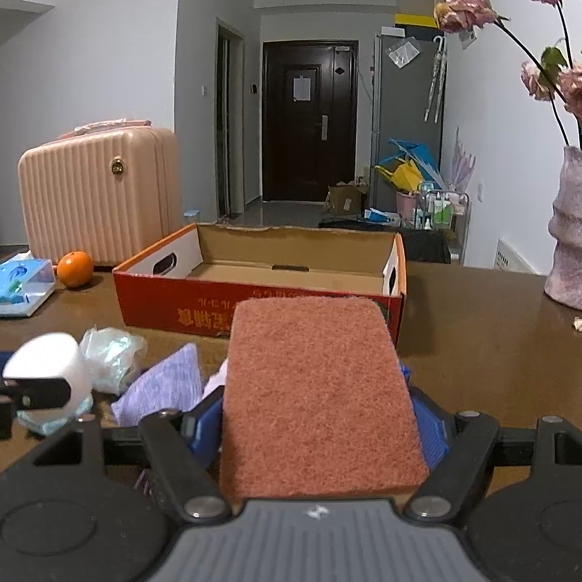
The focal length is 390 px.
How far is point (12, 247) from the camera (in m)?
3.029
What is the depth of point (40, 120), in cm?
243.9
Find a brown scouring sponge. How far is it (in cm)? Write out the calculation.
Pixel: (318, 391)
Endpoints: (223, 401), (408, 392)
Span in pixels = √((408 − 223)² + (401 − 392)²) = 185 px
Physical span ≈ 6.3 cm
Depth = focal length × physical span / span in pixels = 390 × 6.3 / 185 = 13.3 cm
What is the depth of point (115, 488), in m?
0.055
